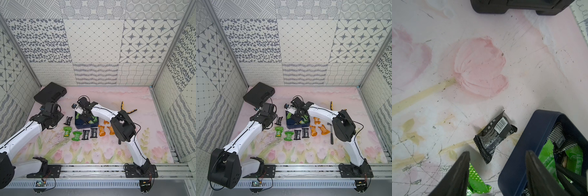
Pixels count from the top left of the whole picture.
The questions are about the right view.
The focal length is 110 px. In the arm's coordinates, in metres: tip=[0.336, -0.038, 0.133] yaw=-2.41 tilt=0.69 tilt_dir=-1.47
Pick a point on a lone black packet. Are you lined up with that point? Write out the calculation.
Lone black packet: at (495, 134)
Going straight down, the gripper lands at: (469, 130)
Gap right in the image ≈ 0.039 m
Gap up in the image ≈ -0.006 m
Image right, in the arm's axes = (cos(yaw), sin(yaw)) = (cos(-2.41), sin(-2.41)) = (-0.744, -0.668)
Image up, in the arm's axes = (-sin(yaw), cos(yaw)) = (0.668, -0.744)
Move = gap right × image right + gap up × image up = 0.039 × (-0.744, -0.668) + (-0.006) × (0.668, -0.744) = (-0.033, -0.022) m
Goal = tip + move = (0.336, -0.038) + (-0.033, -0.022) = (0.303, -0.060) m
Distance to move = √((-0.033)² + (-0.022)²) = 0.040 m
Lined up (within 0.02 m)? 0.040 ≥ 0.02, so no
